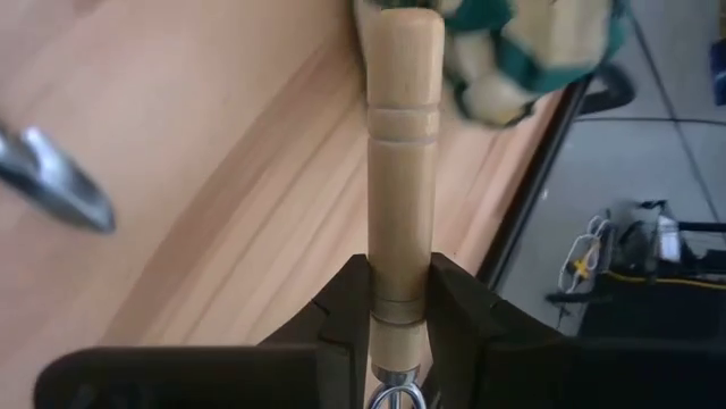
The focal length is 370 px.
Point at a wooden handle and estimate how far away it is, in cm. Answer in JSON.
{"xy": [406, 33], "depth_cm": 7.9}
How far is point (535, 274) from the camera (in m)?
1.93
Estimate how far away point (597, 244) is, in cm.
222.1
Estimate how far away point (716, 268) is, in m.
2.57
